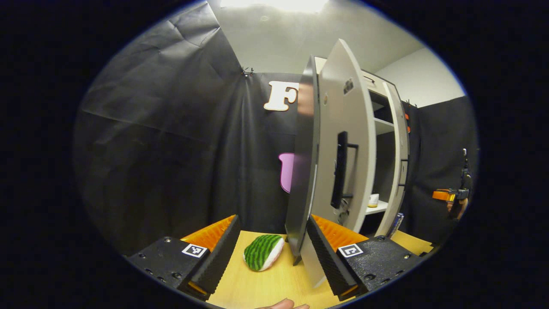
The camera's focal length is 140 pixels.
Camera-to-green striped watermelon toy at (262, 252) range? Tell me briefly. 40.6 centimetres or so.
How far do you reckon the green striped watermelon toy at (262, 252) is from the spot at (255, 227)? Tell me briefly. About 45.5 centimetres.
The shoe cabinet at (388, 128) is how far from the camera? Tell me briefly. Looks like 49.7 centimetres.
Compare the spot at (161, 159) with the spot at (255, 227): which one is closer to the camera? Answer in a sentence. I'd say the spot at (161, 159).
